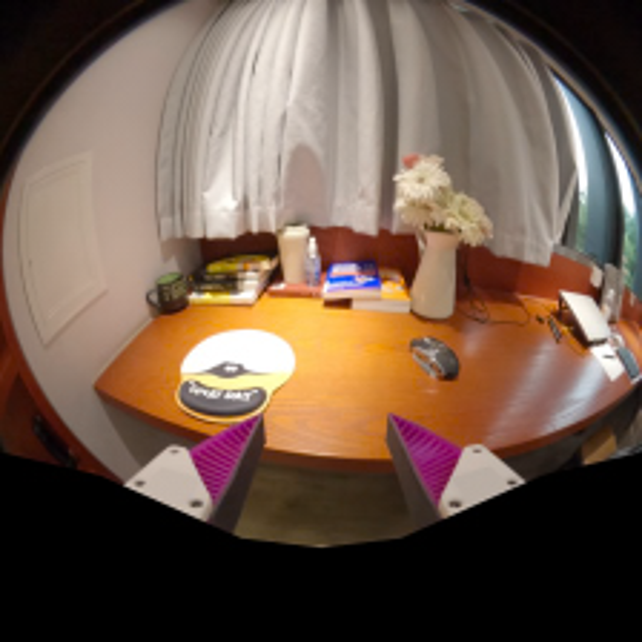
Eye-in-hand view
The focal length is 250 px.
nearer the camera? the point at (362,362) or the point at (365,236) The point at (362,362).
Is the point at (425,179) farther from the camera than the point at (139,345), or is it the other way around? The point at (139,345).
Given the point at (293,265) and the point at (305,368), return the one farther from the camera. The point at (293,265).
